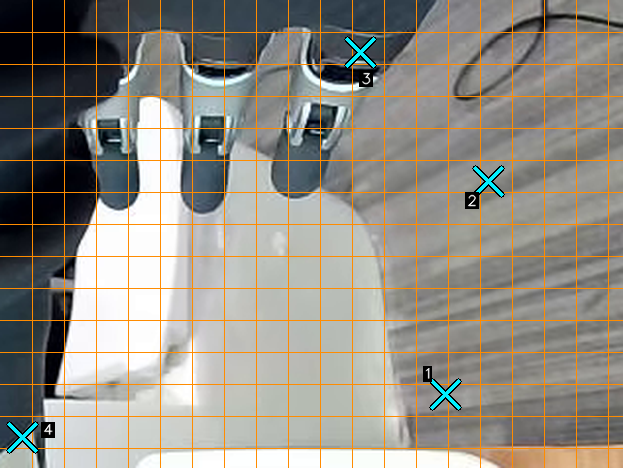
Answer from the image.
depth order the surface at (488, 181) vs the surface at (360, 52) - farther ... surface at (488, 181)
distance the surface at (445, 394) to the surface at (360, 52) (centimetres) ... 87.5
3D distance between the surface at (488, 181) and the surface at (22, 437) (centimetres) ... 89.7
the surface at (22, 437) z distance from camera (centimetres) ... 6.9
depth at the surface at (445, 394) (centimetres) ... 91.8
